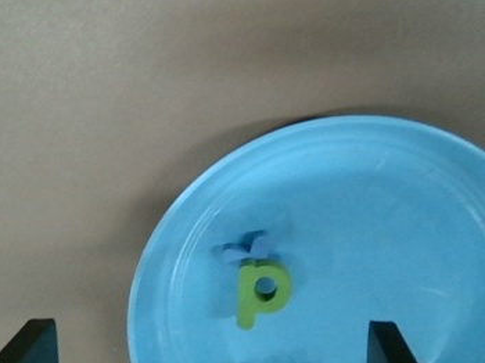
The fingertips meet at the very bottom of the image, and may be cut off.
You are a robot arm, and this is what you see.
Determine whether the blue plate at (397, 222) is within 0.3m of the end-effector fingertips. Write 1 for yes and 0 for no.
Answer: 1
